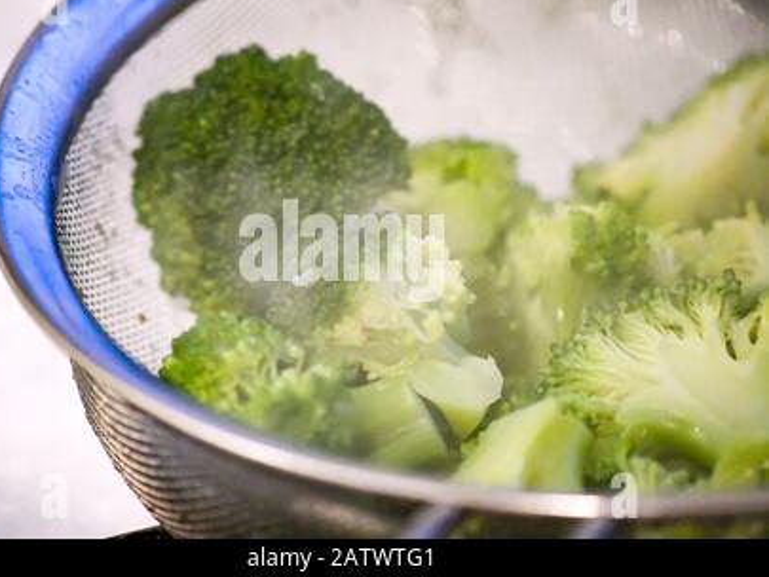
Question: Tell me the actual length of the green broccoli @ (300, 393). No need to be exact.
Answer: 6 cm.

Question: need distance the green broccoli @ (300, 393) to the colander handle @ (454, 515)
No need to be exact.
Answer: 5 cm.

